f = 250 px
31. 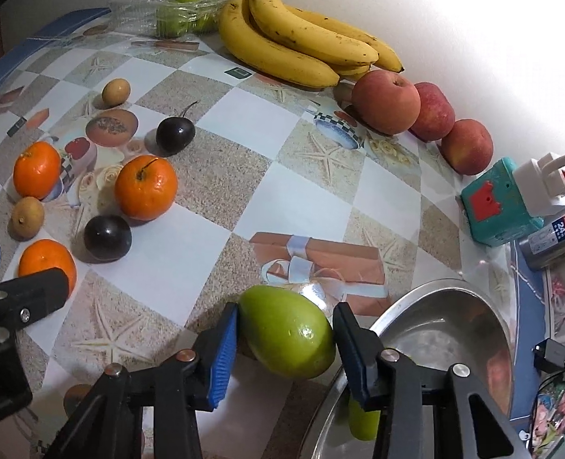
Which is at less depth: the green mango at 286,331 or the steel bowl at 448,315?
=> green mango
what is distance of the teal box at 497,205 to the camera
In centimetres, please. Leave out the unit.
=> 19.3
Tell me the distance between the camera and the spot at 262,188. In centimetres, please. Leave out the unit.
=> 16.3
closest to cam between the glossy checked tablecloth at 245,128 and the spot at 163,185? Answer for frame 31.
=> spot at 163,185
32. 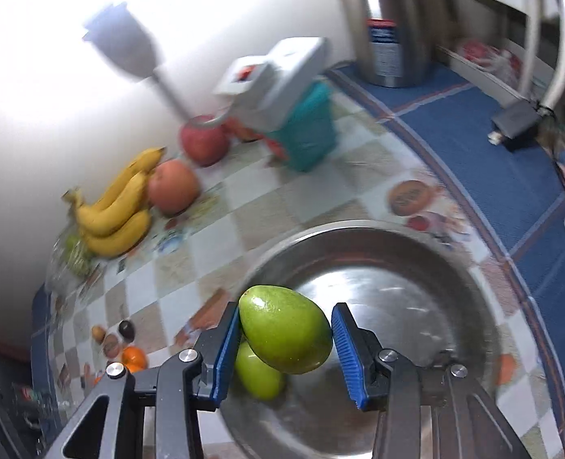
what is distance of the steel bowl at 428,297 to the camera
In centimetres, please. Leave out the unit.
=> 18.1
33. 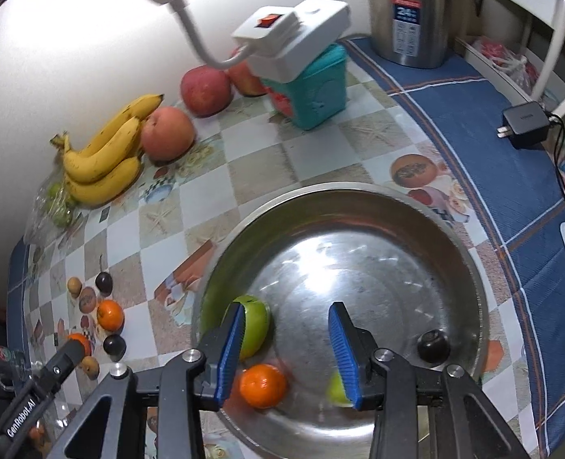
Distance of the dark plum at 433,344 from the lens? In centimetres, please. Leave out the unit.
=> 14.7
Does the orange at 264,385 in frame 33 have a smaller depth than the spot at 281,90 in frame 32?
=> Yes
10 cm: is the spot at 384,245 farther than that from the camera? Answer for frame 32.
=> Yes
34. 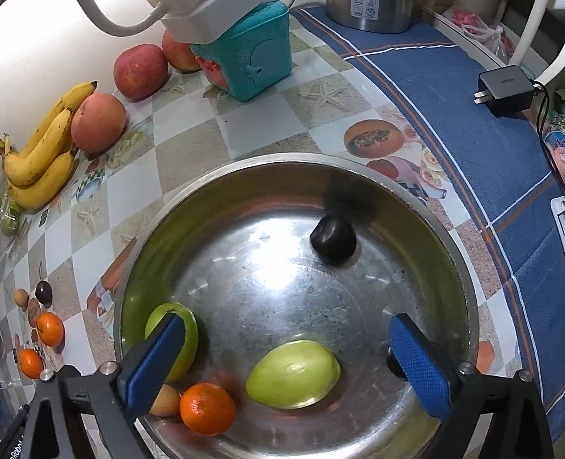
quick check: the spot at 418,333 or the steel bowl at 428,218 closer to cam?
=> spot at 418,333
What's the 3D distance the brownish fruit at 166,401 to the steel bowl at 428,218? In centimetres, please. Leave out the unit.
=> 19.8
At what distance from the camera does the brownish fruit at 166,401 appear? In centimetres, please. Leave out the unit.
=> 11.7
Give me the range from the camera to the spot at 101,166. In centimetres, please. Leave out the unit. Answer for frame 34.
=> 22.5
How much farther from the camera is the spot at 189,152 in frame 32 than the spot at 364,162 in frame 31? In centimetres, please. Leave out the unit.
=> 12.5
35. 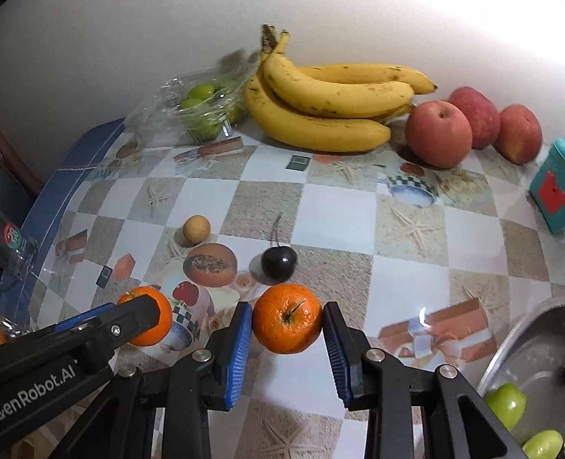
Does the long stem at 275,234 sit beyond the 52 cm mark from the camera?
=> No
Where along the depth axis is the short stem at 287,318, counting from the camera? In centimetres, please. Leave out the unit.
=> 11.0
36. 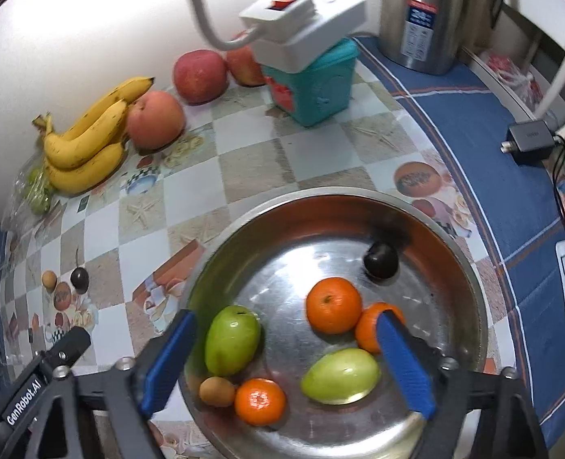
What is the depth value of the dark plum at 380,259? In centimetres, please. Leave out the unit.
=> 17.1
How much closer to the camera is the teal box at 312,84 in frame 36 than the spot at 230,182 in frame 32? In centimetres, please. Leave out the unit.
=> 13.2
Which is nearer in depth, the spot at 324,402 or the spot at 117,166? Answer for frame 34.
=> spot at 324,402
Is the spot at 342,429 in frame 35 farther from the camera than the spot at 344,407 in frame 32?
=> No
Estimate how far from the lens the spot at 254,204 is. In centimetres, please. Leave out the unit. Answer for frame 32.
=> 29.2
